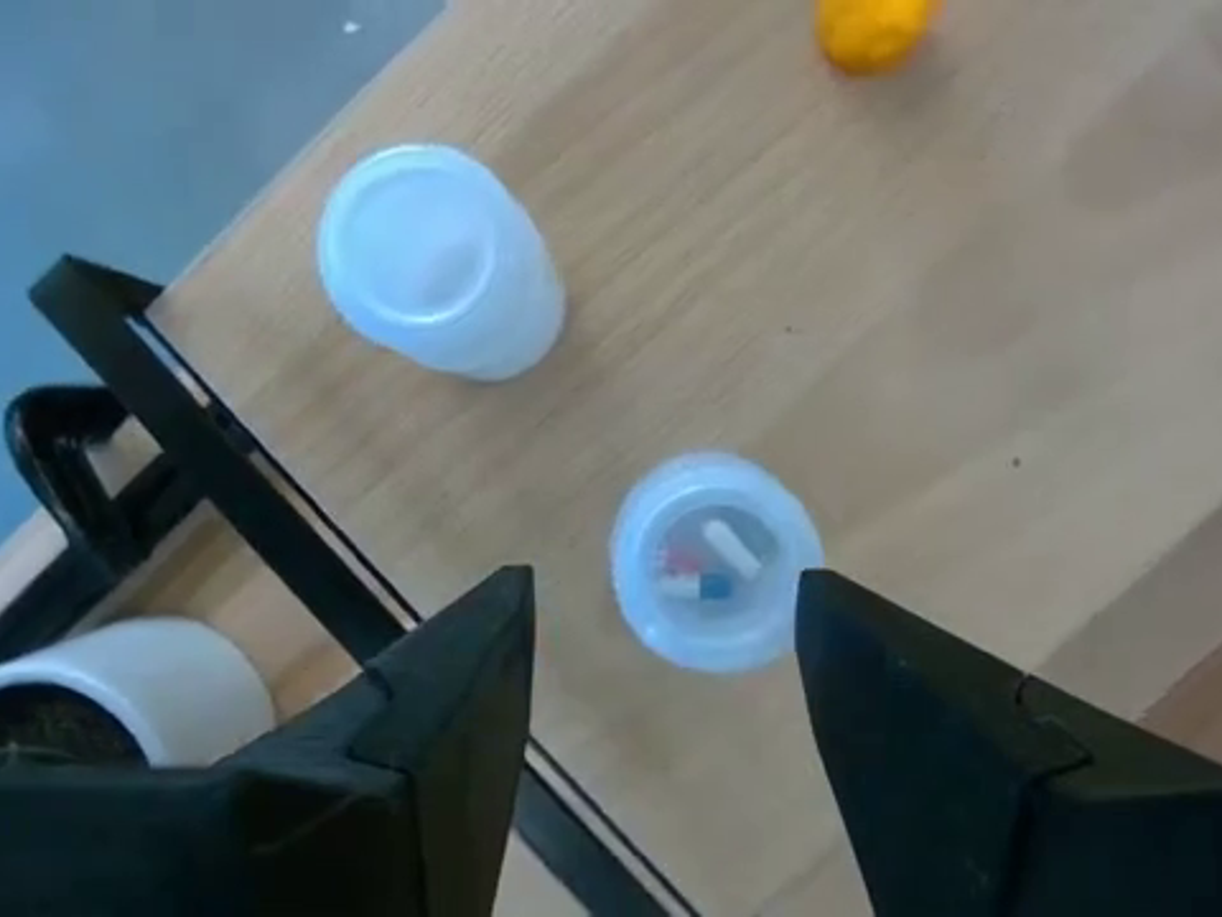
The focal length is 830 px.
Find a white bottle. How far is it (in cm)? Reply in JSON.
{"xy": [439, 276], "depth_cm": 12.5}
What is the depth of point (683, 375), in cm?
18.3
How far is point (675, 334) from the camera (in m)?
0.182
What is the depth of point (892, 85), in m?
0.178
